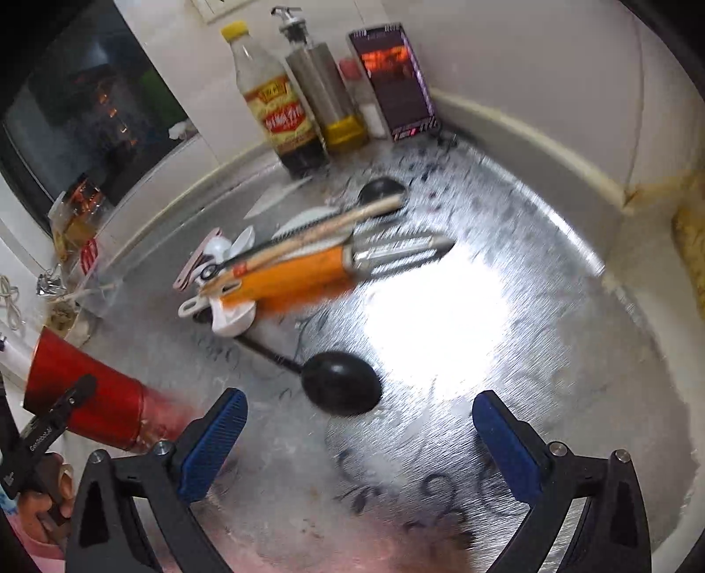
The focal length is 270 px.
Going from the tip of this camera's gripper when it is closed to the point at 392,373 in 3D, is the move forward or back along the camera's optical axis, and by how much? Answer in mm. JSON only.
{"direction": "forward", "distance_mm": 23}

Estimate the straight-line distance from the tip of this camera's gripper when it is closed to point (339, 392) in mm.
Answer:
20

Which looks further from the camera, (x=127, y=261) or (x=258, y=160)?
(x=127, y=261)

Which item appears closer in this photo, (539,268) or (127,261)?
(539,268)

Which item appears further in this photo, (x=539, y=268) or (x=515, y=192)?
(x=515, y=192)

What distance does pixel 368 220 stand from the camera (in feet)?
0.755

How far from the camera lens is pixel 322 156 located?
0.338 metres

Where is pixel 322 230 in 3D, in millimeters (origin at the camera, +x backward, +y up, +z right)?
(-214, 65, -28)

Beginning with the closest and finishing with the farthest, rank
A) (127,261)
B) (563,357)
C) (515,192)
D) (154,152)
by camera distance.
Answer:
(563,357) < (515,192) < (154,152) < (127,261)

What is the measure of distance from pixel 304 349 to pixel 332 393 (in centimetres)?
4.7

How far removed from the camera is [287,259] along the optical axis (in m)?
0.212

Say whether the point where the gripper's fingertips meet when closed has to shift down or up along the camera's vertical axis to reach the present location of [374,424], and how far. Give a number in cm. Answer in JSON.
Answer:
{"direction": "down", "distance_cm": 2.7}

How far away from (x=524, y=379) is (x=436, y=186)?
0.187 m

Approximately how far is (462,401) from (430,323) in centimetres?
5.2

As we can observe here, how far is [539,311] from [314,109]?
13.75 inches

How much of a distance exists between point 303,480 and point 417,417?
0.249 ft

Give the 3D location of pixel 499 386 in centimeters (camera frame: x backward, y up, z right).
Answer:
(-12.7, -4.1, 7.7)

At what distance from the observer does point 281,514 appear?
0.124 m

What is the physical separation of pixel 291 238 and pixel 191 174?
31.7cm

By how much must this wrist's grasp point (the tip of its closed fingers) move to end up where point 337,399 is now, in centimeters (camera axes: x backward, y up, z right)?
(-1.6, -1.4, -1.2)

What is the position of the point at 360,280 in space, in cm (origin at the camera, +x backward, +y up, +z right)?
(-19.8, 2.2, 0.3)

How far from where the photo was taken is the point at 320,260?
0.194 m

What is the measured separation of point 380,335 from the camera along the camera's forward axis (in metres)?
0.168

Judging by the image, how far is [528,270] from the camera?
155mm

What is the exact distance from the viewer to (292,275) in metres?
0.197

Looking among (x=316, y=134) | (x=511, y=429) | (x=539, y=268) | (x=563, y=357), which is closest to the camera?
(x=511, y=429)

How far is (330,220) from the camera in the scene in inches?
8.63
